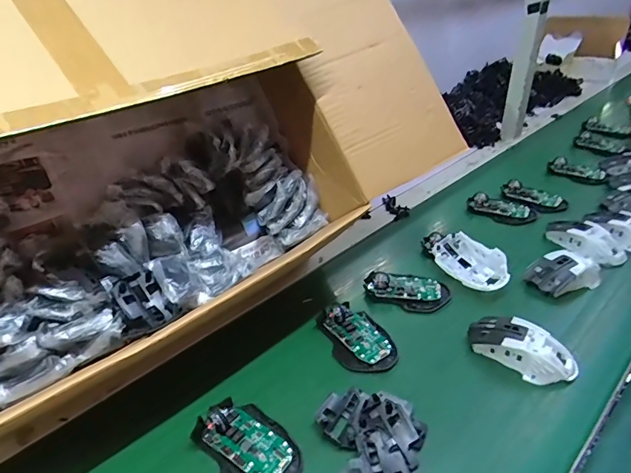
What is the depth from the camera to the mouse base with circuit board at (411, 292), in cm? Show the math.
Opposite edges: (362, 285), (450, 300)
Real size parallel to the image plane ≈ 12.6 cm
Size in the image = √((450 − 362)² + (300 − 285)²) = 89 px
Focal length ≈ 430 px
Depth = focal length × real size / size in the image = 430 × 12.6 / 89 = 60.9 cm
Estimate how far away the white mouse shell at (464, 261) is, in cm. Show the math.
Opposite edges: (427, 237), (510, 276)
Real size parallel to the image plane ≈ 13.3 cm
Size in the image = √((510 − 427)² + (276 − 237)²) = 92 px
Depth = focal length × real size / size in the image = 430 × 13.3 / 92 = 62.2 cm
